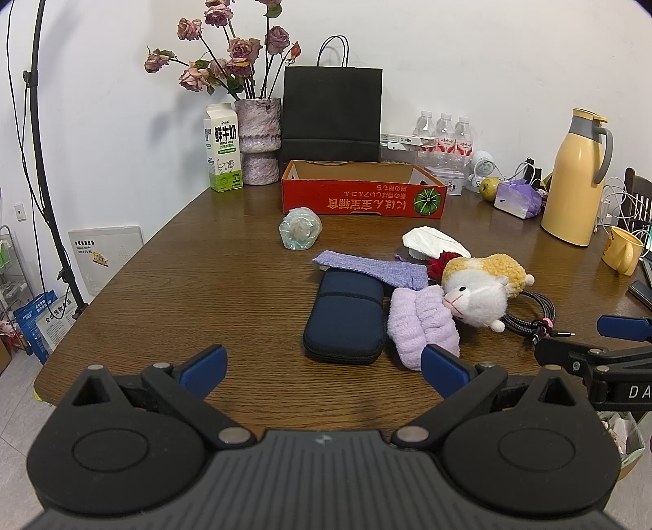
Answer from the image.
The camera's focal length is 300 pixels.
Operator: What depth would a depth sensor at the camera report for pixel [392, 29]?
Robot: 66.0 cm
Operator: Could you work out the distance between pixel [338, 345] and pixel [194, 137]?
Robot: 86.7 cm
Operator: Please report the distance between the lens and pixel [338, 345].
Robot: 25.2 cm
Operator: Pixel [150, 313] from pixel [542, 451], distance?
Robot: 37.1 cm
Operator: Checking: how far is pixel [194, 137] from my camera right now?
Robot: 83.3 cm
